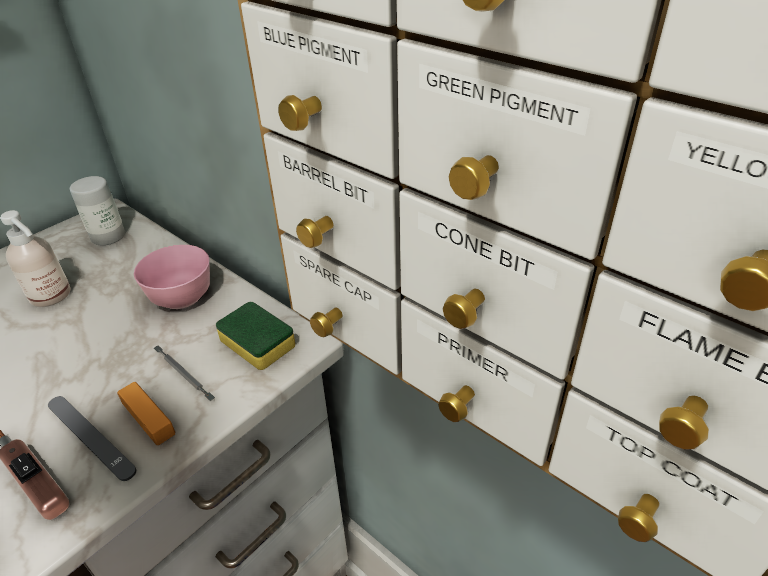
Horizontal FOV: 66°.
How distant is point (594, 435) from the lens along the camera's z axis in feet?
1.107

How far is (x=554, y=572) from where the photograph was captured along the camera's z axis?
78.5 centimetres

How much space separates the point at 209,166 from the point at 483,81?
26.52 inches

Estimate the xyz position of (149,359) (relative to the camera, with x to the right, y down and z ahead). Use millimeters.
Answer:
(-318, 97, 796)

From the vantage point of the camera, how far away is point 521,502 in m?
0.754

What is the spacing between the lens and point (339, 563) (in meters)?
1.219

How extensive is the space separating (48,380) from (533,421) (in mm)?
671

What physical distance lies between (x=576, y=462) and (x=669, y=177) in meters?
0.197

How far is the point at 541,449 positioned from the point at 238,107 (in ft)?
1.850

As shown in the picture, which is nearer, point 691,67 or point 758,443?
point 691,67

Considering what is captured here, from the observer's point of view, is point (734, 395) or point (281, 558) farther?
point (281, 558)

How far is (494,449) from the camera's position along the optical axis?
73.4 cm

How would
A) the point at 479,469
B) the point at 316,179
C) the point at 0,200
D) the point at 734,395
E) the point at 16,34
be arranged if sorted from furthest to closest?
the point at 0,200 → the point at 16,34 → the point at 479,469 → the point at 316,179 → the point at 734,395

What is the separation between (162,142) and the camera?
930mm

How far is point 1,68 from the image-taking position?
909 mm

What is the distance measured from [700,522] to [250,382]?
56.0 centimetres

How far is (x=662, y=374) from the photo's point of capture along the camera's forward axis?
0.932 feet

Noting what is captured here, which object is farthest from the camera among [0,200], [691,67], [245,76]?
[0,200]

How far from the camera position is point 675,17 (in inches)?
8.05

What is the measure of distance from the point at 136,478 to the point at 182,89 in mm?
508

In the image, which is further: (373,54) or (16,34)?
(16,34)

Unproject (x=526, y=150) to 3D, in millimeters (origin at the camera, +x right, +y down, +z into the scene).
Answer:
(66, -64, 272)

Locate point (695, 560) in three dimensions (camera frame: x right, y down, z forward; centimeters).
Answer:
(17.7, 15.4, 33.3)
